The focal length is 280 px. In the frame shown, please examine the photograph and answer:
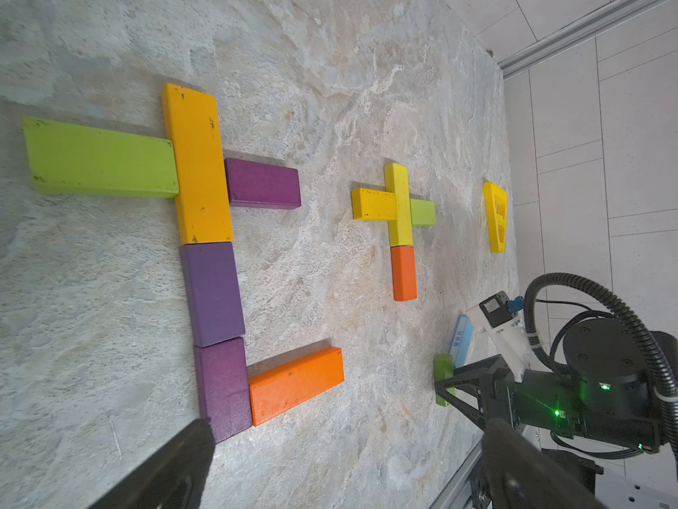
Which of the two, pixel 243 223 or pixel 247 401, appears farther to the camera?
pixel 243 223

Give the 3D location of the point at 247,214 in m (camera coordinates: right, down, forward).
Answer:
(-0.068, -0.027, 0.216)

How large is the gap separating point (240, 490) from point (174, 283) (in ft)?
0.47

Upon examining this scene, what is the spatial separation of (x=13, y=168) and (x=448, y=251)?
431 mm

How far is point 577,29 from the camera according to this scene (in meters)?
0.61

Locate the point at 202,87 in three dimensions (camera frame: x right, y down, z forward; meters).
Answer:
(-0.093, -0.106, 0.202)

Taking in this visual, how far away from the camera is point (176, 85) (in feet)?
0.59

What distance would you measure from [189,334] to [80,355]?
0.166 ft

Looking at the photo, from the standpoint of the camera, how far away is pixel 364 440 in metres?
0.28

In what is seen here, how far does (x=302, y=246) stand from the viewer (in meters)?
0.25

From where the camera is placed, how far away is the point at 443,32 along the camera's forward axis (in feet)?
1.55

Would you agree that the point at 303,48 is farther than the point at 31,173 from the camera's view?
Yes

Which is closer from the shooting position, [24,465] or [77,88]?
[24,465]

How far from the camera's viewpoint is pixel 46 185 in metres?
0.14

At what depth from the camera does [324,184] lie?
270mm

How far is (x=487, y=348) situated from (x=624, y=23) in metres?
0.68

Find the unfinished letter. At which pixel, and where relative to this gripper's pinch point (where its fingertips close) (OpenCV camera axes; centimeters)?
(399, 203), offset (6.7, -10.8, 23.6)

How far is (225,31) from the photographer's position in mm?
217

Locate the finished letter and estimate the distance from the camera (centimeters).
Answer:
(212, 292), 18.1 centimeters
